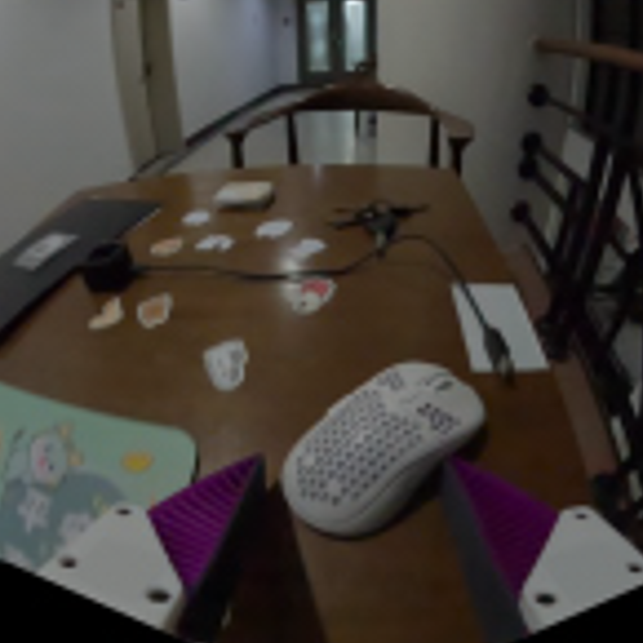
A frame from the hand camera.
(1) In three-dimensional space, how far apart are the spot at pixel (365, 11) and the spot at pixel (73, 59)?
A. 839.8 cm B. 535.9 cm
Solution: B
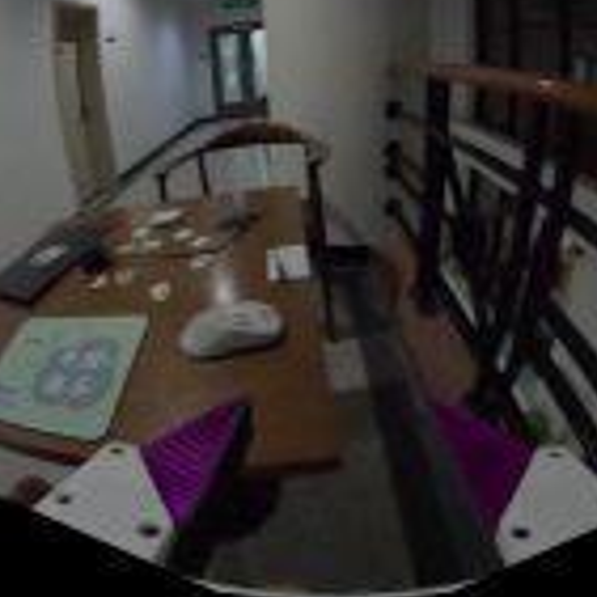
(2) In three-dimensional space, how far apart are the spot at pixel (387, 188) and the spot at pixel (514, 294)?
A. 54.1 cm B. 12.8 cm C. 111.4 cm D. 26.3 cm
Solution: C
